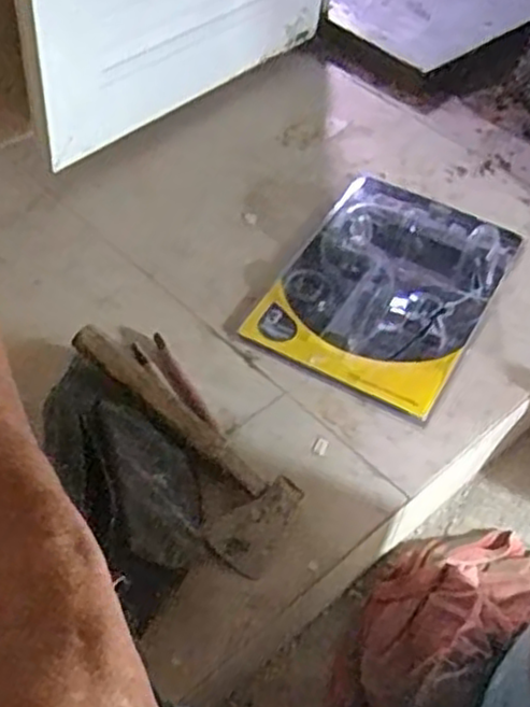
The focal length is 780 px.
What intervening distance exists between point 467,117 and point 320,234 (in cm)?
43.9

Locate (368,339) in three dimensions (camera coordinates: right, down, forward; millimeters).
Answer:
(129, -14, 995)

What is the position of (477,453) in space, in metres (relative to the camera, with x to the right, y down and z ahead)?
(0.261, 0.126, 0.965)

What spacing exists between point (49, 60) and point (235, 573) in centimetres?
81.3

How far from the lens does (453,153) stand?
1.321m

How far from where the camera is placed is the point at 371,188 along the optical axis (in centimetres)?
122.9

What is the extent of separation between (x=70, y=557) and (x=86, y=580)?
10mm

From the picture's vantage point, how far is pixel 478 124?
1378 millimetres

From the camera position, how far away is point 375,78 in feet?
4.730

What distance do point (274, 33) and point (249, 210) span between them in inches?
15.91

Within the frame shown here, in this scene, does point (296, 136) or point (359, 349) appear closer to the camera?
point (359, 349)

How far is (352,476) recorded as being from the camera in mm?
879

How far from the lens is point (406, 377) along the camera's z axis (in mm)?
984

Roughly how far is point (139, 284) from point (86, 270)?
82mm

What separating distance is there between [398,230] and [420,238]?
1.35 inches

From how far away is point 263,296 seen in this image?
105.8 centimetres

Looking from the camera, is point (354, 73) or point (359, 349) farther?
point (354, 73)

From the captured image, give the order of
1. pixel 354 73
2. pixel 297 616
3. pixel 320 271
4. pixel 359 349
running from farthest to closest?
pixel 354 73, pixel 320 271, pixel 359 349, pixel 297 616

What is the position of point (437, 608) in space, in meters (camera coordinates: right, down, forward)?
(0.192, 0.286, 0.862)

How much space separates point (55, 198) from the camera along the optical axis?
3.796ft

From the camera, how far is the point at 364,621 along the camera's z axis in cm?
88.2

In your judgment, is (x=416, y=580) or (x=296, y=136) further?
(x=296, y=136)

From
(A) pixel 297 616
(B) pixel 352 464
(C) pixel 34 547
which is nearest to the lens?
(C) pixel 34 547
